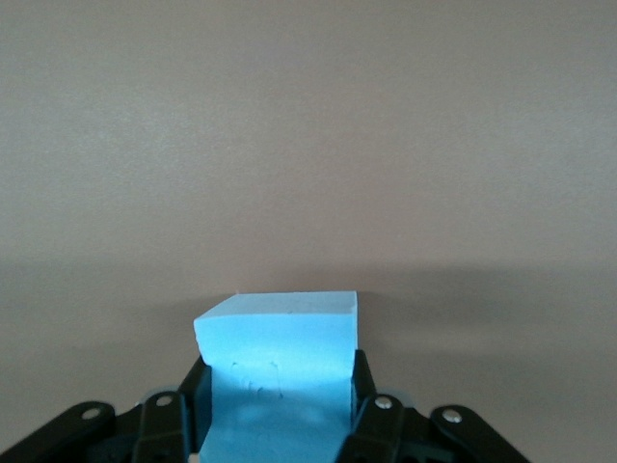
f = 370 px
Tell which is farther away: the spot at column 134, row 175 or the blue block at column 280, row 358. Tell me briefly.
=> The spot at column 134, row 175 sits farther back.
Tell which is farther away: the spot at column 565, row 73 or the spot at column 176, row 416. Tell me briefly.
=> The spot at column 565, row 73 sits farther back.
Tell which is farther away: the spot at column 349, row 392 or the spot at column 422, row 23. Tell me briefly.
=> The spot at column 422, row 23 sits farther back.
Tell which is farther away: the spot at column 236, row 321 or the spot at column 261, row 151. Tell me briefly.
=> The spot at column 261, row 151 sits farther back.
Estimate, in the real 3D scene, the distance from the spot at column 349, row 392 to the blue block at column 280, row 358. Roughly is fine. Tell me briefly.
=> 29 mm
